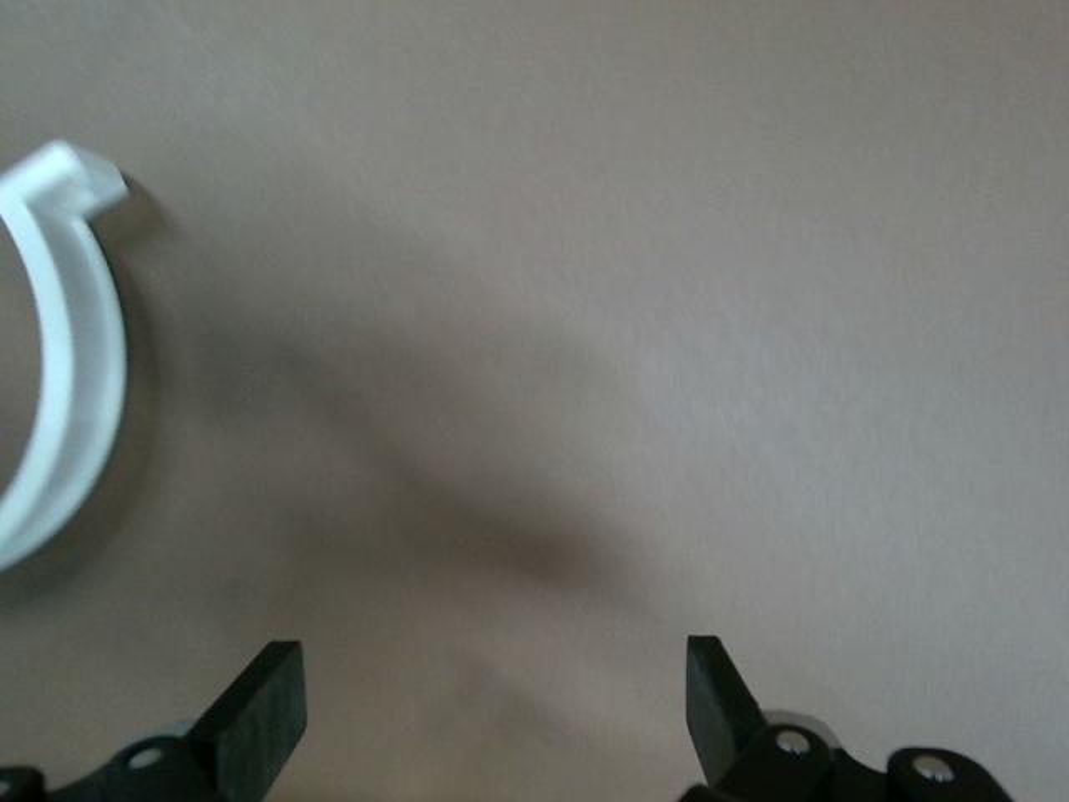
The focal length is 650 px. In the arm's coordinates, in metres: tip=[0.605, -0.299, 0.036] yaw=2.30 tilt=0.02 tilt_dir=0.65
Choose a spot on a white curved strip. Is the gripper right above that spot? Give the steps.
White curved strip: at (54, 191)
Spot straight below the gripper: (507, 588)
Gap right in the image ≈ -0.122 m
Gap up in the image ≈ 0.123 m
Image right, in the arm's axes = (cos(yaw), sin(yaw)) = (cos(2.30), sin(2.30)) = (-0.666, 0.746)
Image up, in the arm's axes = (-sin(yaw), cos(yaw)) = (-0.746, -0.666)
Move = gap right × image right + gap up × image up = -0.122 × (-0.666, 0.746) + 0.123 × (-0.746, -0.666) = (-0.011, -0.173) m
New position = tip + move = (0.605, -0.299) + (-0.011, -0.173) = (0.594, -0.472) m
Length of the move = √((-0.011)² + (-0.173)²) = 0.173 m
Lined up (within 0.02 m)? 0.173 ≥ 0.02, so no
